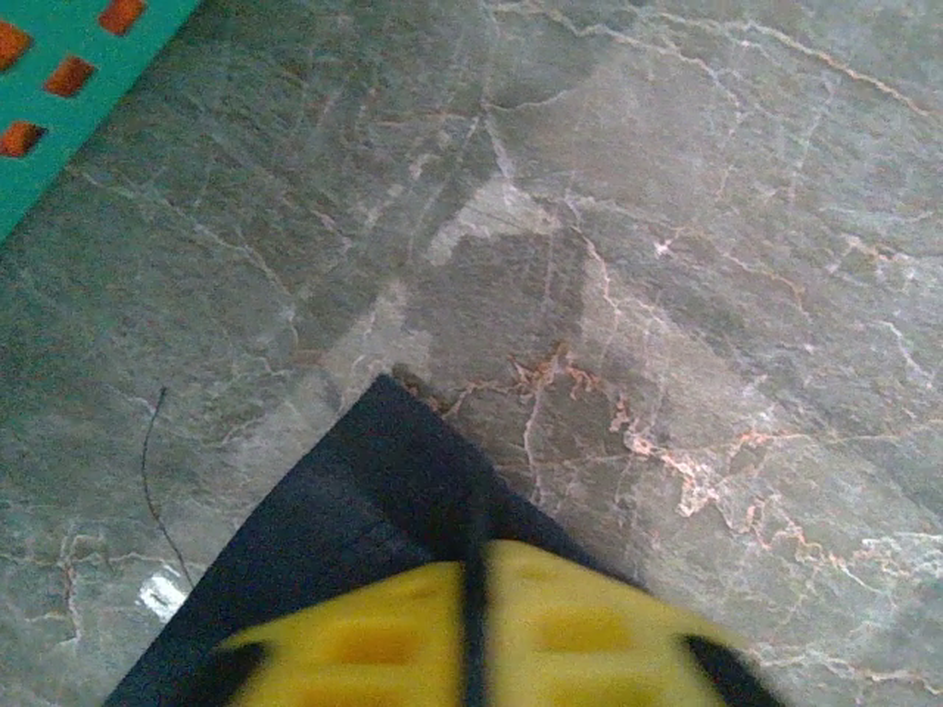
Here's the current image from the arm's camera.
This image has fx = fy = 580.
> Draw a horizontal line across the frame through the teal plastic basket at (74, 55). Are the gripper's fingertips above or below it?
Below.
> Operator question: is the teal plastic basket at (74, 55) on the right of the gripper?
No.
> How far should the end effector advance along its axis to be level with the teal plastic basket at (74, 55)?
1.8 cm.
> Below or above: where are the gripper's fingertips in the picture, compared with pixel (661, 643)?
Above.
